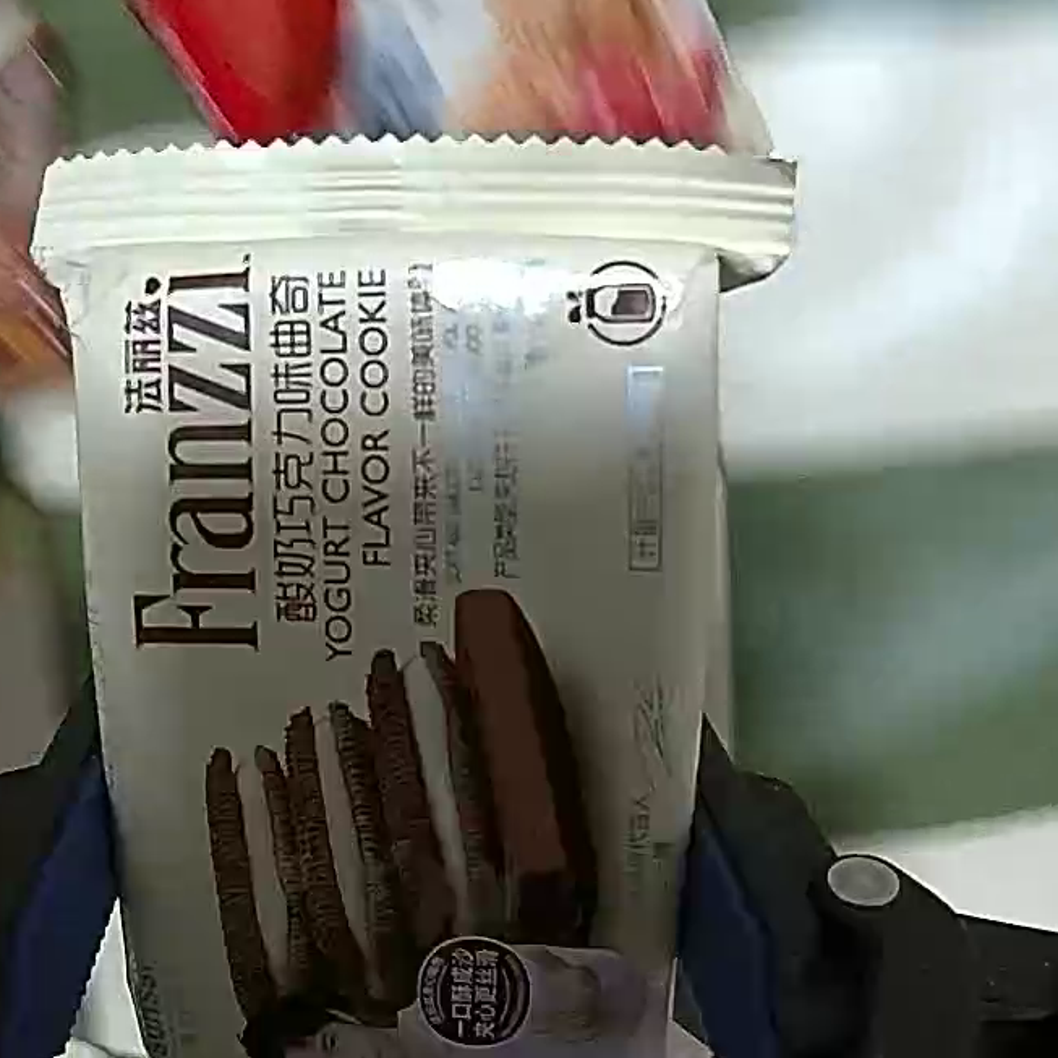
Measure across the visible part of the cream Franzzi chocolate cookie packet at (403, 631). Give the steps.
Physical size ≈ 6.4 cm
Edges: (92, 626), (720, 638)
Size in the image = √((720 − 92)² + (638 − 626)²) = 628 px
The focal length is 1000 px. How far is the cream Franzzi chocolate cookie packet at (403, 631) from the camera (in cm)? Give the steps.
Depth = focal length × physical size / size in the image = 1000 × 6.4 / 628 = 10.2 cm
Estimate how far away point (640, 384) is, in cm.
9.2
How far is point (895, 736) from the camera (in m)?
0.14
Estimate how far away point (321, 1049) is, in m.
0.10
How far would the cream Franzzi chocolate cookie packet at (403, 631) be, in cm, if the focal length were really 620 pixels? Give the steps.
Depth = focal length × physical size / size in the image = 620 × 6.4 / 628 = 6.3 cm
